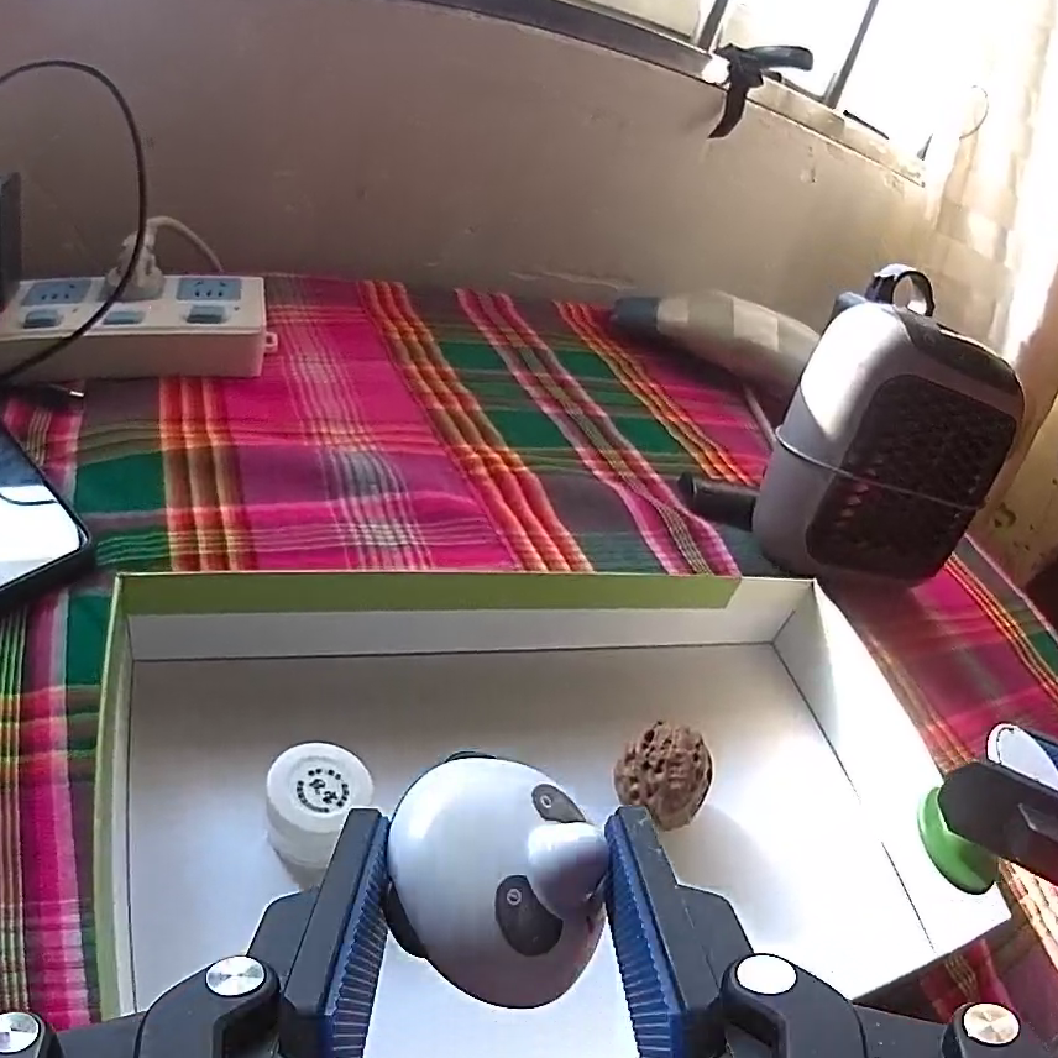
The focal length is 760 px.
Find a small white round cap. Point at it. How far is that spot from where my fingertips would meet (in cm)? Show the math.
Where the fingertips would meet: at (494, 835), depth ≈ 13.1 cm
Small white round cap: at (319, 792), depth ≈ 17.8 cm
Forward = object depth − fingertip depth = 17.8 − 13.1 = 4.7 cm
Right of the fingertips ≈ -4.2 cm
Down from the fingertips ≈ 0.3 cm
Total distance = √(forward² + right² + down²) = √(4.7² + (-4.2)² + 0.3²) = 6.3 cm
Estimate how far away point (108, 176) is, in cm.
36.8
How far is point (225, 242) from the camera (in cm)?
43.1
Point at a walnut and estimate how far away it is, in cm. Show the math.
Pixel: (665, 768)
Edges: (626, 744), (705, 800)
Apparent size = √((705 − 626)² + (800 − 744)²) = 97 px
True size ≈ 2.8 cm
Distance from the camera = focal length × true size / apparent size = 760 × 2.8 / 97 = 21.9 cm
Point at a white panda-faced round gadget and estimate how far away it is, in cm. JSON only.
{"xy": [486, 897], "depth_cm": 10.5}
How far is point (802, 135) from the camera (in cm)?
48.9
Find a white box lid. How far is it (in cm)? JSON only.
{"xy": [838, 661], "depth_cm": 25.9}
